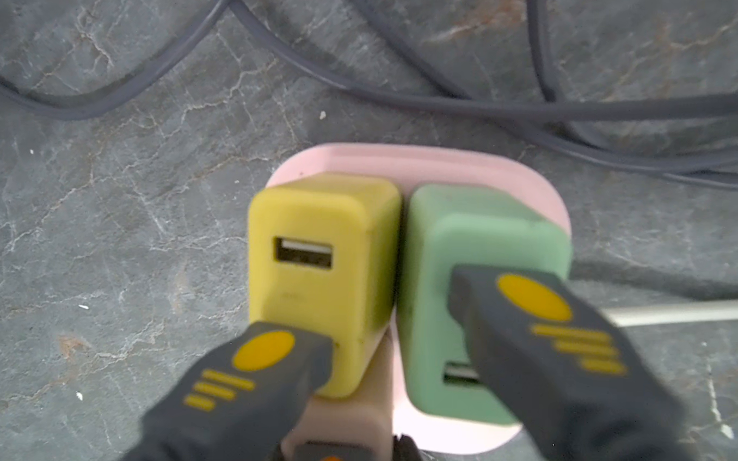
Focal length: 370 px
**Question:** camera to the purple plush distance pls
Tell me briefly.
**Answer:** I don't see any purple plush in this image.

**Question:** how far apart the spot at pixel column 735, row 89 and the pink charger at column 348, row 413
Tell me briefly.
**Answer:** Roughly 15 centimetres in a straight line.

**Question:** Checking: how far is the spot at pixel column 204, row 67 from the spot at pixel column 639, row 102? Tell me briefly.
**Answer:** Somewhere around 15 centimetres.

